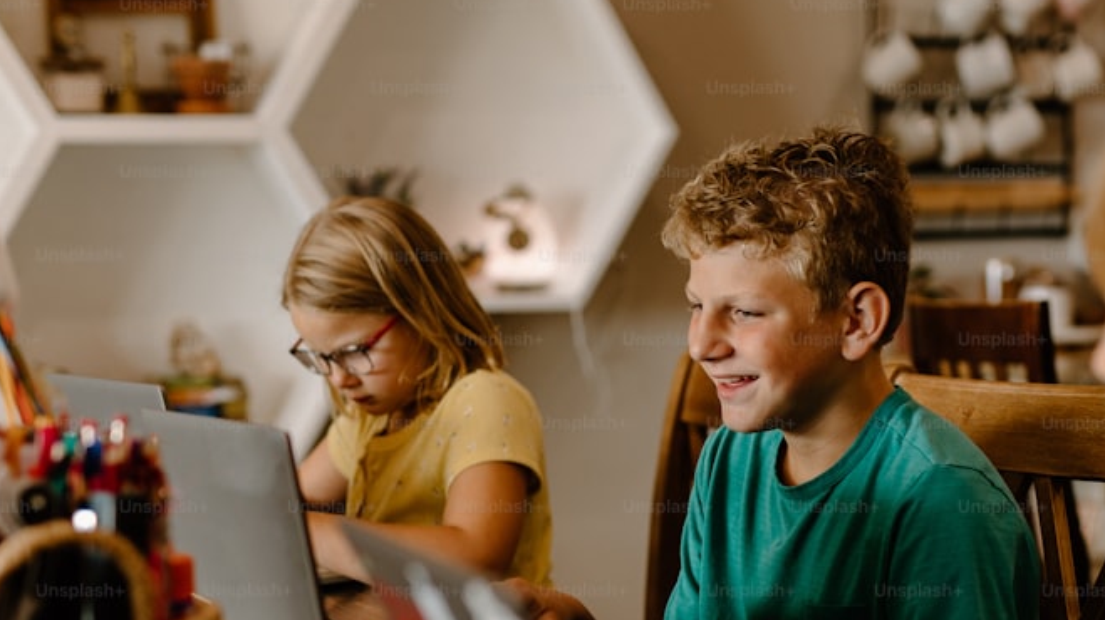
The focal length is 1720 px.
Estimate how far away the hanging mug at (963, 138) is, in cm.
378.7
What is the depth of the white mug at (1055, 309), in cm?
373.8
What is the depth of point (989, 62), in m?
3.744
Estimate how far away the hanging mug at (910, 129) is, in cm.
376.0
